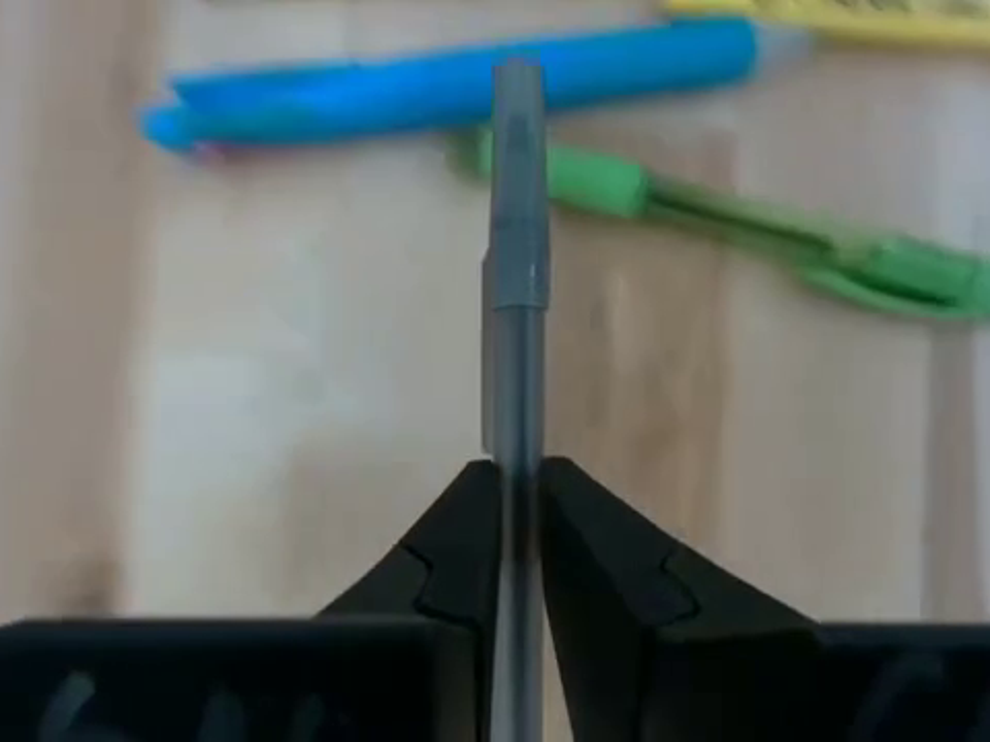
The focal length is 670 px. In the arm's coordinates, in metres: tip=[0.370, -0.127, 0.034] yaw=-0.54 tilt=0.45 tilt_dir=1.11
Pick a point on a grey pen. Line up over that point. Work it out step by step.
Grey pen: at (514, 268)
Spot straight below the gripper: (515, 481)
Error right in the picture ≈ 0.000 m
Error up in the picture ≈ 0.036 m
Picture right, in the arm's axes = (cos(yaw), sin(yaw)) = (cos(-0.54), sin(-0.54)) = (0.858, -0.514)
Picture up, in the arm's axes = (-sin(yaw), cos(yaw)) = (0.514, 0.858)
Move = error right × picture right + error up × picture up = 0.000 × (0.858, -0.514) + 0.036 × (0.514, 0.858) = (0.019, 0.031) m
New position = tip + move = (0.370, -0.127) + (0.019, 0.031) = (0.389, -0.096) m
Length of the move = √(0.019² + 0.031²) = 0.036 m
Lined up to begin with (within 0.02 m)? 0.036 ≥ 0.02, so no
